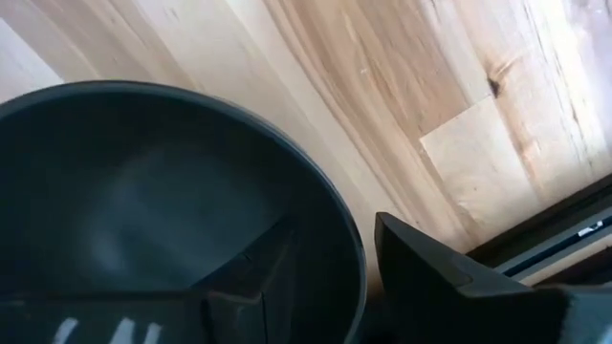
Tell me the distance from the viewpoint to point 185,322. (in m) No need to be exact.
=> Depth: 0.04 m.
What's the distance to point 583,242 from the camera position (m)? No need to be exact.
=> 0.18 m from the camera.
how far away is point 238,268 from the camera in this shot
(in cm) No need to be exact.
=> It's roughly 7 cm from the lens.
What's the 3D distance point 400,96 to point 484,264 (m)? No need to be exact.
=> Best guess: 0.12 m.
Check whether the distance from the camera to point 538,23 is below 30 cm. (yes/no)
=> yes
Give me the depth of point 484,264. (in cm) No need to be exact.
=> It's 19 cm away.
